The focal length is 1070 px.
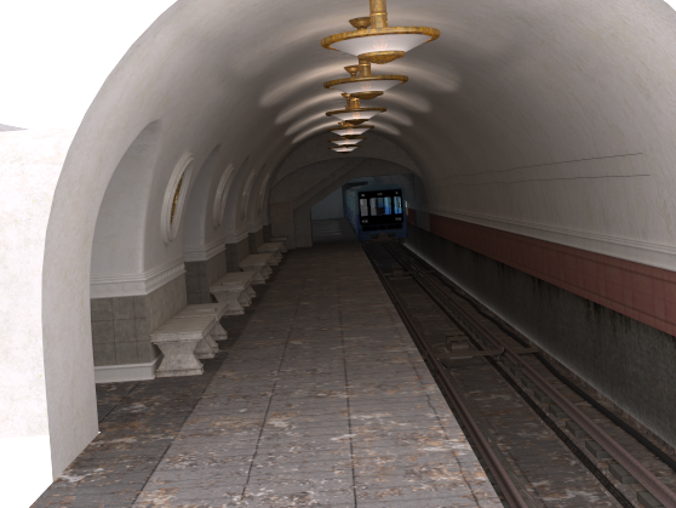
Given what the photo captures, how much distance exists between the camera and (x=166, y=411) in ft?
34.1

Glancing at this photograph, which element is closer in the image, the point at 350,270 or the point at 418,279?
the point at 350,270

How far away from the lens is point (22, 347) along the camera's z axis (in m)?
9.62

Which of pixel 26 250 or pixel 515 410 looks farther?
pixel 515 410

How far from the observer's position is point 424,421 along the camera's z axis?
30.4 ft

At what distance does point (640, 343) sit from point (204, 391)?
5.14m

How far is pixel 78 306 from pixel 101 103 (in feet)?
6.24

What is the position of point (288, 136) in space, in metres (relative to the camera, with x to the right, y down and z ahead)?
(-1.31, -3.13, 28.49)

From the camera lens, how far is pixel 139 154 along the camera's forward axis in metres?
11.7

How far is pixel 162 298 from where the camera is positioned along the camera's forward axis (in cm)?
1351

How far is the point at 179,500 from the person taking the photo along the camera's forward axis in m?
7.33

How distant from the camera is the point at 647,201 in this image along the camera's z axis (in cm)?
1144

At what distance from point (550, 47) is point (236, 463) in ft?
18.5

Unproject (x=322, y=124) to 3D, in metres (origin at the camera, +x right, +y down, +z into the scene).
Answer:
(-0.44, -3.77, 31.10)

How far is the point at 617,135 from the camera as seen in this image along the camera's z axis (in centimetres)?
1158

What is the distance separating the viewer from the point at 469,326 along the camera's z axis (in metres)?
22.0

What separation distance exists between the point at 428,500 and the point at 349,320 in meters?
9.61

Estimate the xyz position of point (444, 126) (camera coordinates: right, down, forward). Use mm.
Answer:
(2286, -2749, 23195)

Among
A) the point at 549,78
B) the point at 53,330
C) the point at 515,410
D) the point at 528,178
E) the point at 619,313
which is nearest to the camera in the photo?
the point at 53,330

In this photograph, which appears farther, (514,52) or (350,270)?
(350,270)

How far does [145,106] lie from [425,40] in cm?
265

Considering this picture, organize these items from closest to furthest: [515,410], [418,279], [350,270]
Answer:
[515,410] → [350,270] → [418,279]

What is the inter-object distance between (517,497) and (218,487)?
3.22 meters
